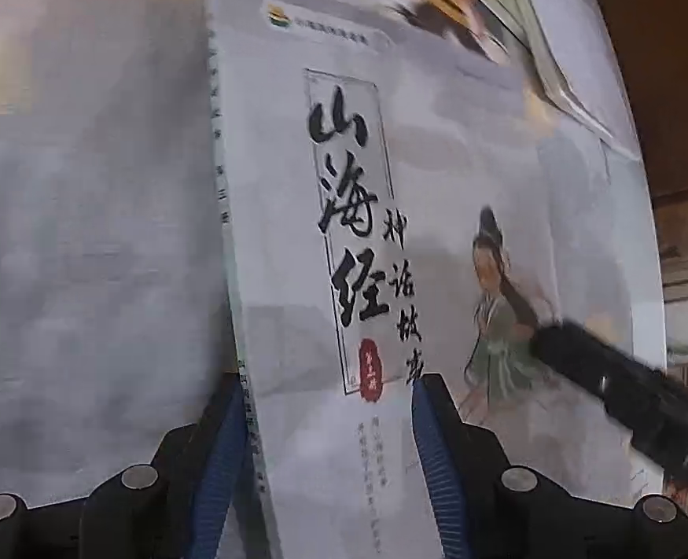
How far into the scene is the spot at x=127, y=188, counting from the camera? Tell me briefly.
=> Looks like 11.5 centimeters.
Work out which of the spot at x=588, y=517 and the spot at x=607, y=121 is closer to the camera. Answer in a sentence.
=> Pretty sure it's the spot at x=588, y=517.
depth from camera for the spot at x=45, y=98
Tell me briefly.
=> Depth: 10.3 centimeters.
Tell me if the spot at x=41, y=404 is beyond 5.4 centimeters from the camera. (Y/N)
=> Y
